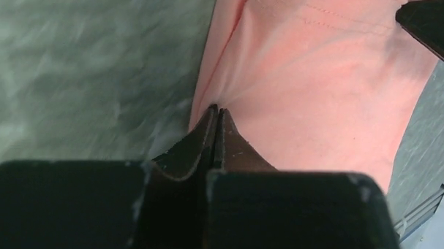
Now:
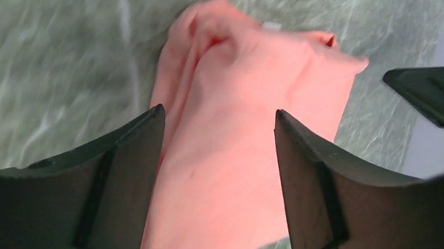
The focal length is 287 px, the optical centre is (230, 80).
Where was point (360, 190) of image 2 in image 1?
on the gripper
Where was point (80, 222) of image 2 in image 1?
on the gripper
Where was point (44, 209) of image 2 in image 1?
on the gripper
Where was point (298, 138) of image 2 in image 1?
on the gripper
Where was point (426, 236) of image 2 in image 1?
on the gripper
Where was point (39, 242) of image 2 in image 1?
on the gripper
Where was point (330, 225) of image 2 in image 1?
on the gripper
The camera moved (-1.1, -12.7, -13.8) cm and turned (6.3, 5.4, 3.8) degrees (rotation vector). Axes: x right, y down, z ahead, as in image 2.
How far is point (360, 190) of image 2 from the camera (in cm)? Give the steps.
Match in image 1: it moves with the camera, so can't triangulate
Depth by eye ~ 5.0 cm
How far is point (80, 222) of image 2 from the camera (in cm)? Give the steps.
Match in image 1: it moves with the camera, so can't triangulate
Depth by eye ~ 6.6 cm
